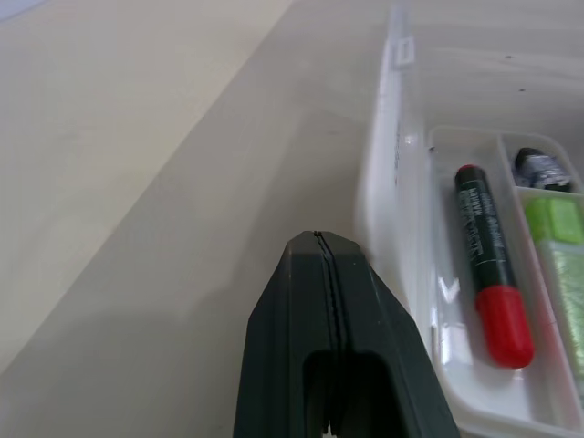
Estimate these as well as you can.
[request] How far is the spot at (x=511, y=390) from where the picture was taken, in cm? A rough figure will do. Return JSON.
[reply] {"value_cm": 14}
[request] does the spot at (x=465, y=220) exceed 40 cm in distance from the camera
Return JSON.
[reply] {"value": false}
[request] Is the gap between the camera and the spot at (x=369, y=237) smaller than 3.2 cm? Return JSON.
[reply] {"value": false}
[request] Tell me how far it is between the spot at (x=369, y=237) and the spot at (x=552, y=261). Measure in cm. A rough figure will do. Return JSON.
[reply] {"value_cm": 14}
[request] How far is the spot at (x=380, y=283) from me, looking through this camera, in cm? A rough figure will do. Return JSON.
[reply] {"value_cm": 7}
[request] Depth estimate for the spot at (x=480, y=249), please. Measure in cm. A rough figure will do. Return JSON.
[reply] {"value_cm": 17}
